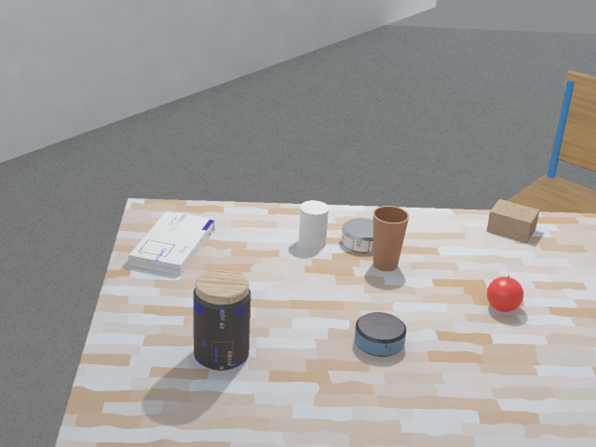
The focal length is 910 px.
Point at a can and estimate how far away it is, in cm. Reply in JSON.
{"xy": [358, 235], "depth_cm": 176.0}
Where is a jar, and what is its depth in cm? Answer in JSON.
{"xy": [222, 318], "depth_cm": 138.2}
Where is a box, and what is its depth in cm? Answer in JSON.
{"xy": [171, 243], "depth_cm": 172.0}
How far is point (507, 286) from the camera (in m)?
1.59
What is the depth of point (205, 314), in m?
1.39
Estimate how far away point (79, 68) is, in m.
4.28
